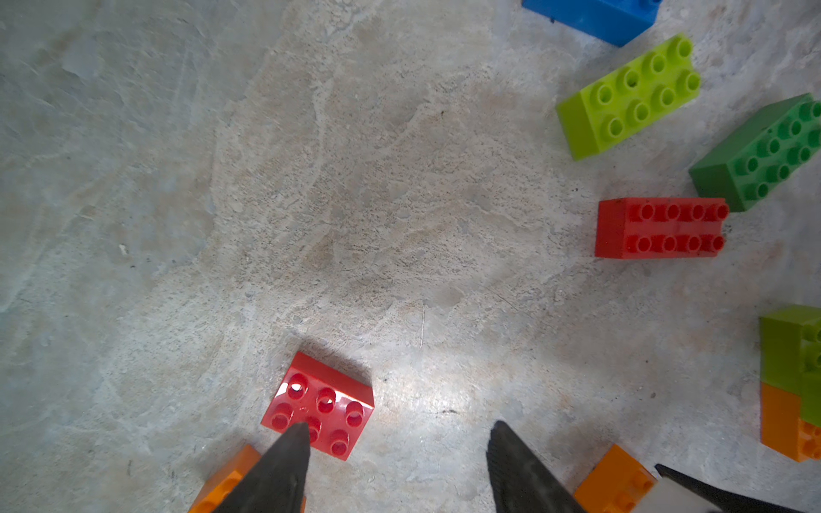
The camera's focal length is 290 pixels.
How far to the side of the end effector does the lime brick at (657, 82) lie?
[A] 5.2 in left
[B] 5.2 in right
B

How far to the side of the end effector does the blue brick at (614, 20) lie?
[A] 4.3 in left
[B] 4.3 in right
B

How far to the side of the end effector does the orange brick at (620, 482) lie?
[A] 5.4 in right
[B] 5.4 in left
A

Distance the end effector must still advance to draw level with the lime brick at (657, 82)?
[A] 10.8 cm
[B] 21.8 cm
A

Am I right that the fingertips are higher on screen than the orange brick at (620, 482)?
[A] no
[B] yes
B

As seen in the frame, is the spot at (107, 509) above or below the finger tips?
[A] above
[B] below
B

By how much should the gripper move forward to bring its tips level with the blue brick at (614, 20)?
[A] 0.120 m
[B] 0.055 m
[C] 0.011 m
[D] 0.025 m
A

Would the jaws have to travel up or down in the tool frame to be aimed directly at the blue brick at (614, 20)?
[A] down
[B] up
B

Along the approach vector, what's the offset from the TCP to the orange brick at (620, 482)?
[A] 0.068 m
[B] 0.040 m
B

